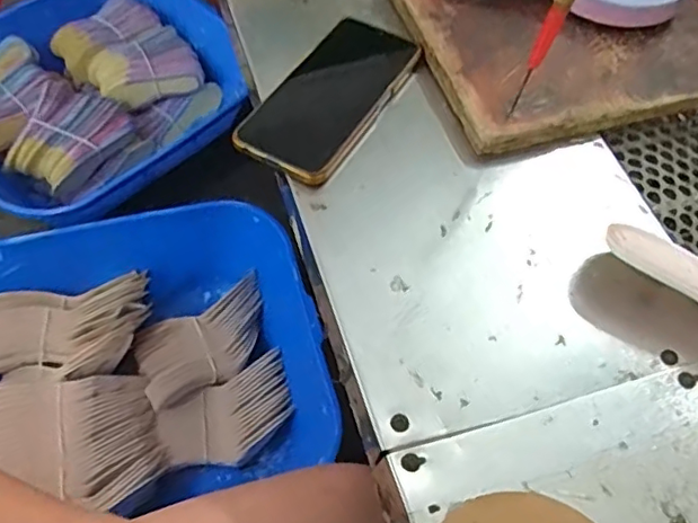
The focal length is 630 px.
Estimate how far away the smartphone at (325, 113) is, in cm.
47.7
